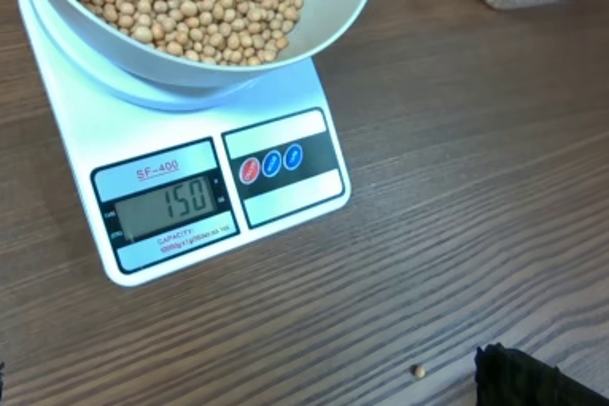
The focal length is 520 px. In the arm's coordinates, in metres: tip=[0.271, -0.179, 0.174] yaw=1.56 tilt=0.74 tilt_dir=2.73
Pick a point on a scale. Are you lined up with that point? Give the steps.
Scale: pixel (209, 167)
Going straight down, the gripper lands at: (128, 325)
Offset right in the picture ~ 0.035 m
Offset up in the picture ~ 0.083 m
Picture right, in the arm's axes = (cos(yaw), sin(yaw)) = (cos(1.56), sin(1.56)) = (0.011, 1.000)
Picture up, in the arm's axes = (-sin(yaw), cos(yaw)) = (-1.000, 0.011)
Move = offset right * picture right + offset up * picture up = 0.035 * (0.011, 1.000) + 0.083 * (-1.000, 0.011) = (-0.083, 0.036) m
Target = tip + move = (0.271, -0.179) + (-0.083, 0.036) = (0.188, -0.143) m
Length of the move = sqrt((-0.083)**2 + 0.036**2) = 0.090 m
Lined up (within 0.02 m)? 0.090 >= 0.02, so no
